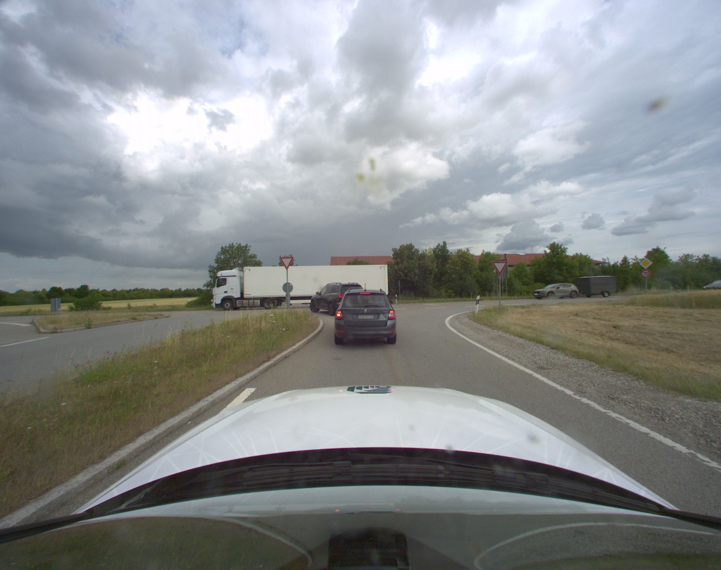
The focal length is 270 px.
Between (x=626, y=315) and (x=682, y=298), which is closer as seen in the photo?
(x=626, y=315)

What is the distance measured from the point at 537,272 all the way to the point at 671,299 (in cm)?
3080

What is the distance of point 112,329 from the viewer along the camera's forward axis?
452 inches

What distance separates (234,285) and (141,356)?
21.0 metres

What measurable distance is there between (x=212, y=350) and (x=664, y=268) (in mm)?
62958

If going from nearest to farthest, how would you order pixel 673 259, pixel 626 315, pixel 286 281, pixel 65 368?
1. pixel 65 368
2. pixel 626 315
3. pixel 286 281
4. pixel 673 259

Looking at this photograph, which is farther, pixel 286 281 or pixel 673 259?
pixel 673 259

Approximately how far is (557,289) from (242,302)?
3207 centimetres

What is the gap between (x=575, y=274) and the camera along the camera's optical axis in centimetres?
4148

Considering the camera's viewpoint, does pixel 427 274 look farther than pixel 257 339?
Yes

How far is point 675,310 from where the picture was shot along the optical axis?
1284 cm

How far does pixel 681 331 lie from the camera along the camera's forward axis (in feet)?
26.8

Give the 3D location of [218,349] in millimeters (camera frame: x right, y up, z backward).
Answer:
(-3149, -1387, -5774)

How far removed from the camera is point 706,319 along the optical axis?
33.7ft

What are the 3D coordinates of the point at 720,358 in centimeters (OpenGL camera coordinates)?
(720, -151, -546)

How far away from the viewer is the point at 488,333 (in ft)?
28.2

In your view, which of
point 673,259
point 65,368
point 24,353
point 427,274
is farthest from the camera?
point 673,259

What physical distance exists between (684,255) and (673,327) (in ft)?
221

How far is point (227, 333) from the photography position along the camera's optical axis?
8074mm

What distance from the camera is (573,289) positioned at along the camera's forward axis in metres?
28.7

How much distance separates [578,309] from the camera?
1437cm

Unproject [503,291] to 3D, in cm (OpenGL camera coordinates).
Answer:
(2044, -117, -4011)

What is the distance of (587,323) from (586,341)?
4.26 m
